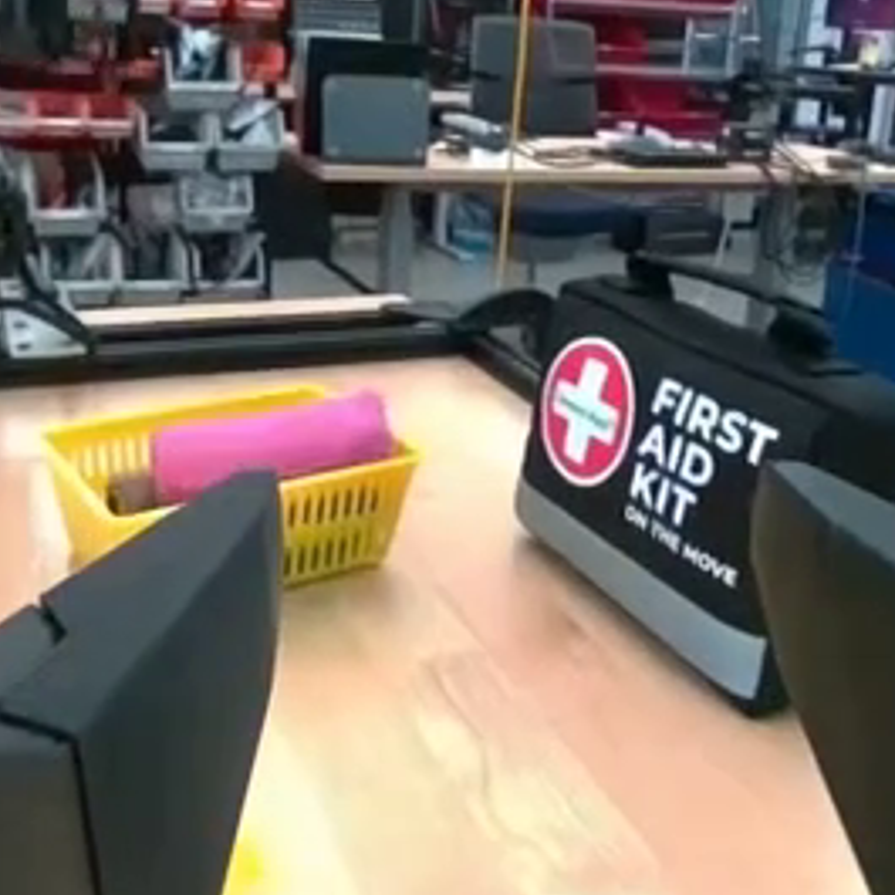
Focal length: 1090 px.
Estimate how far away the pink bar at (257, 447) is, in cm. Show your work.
Real size ≈ 10.5 cm
Edge pixels: (155, 468), (383, 422)
Size in pixels = √((383 - 155)² + (468 - 422)²) = 233 px
Distance = focal length × real size / size in pixels = 1090 × 10.5 / 233 = 49.1 cm
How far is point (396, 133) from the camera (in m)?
2.673
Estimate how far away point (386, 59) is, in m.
2.725
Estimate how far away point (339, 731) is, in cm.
40.2
